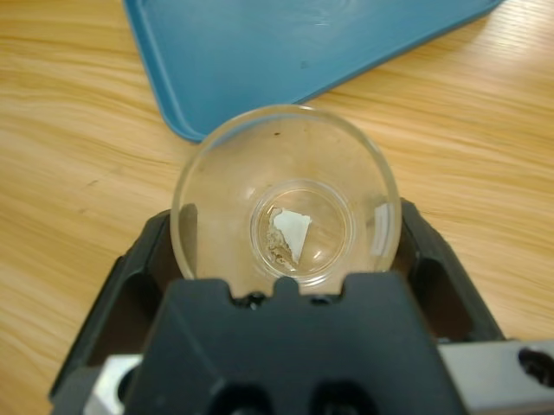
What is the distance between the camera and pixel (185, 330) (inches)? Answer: approx. 1.9 in
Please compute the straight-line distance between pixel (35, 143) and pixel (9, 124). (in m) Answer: approx. 0.039 m
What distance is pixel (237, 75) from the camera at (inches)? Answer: approx. 7.0 in
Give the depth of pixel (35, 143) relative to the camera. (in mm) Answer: approx. 204 mm
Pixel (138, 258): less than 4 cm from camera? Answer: no
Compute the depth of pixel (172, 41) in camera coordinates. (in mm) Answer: approx. 190 mm
